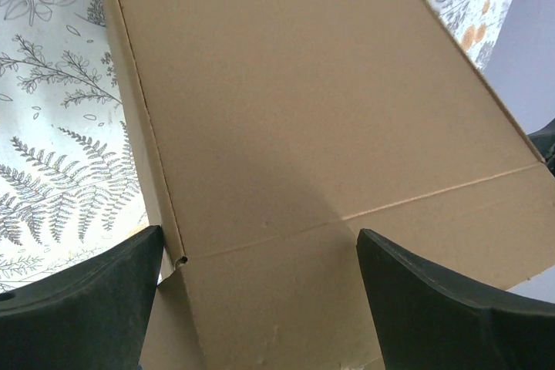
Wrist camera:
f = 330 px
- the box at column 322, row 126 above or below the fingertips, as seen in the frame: Above
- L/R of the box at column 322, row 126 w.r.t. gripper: Right
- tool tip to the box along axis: 55 millimeters
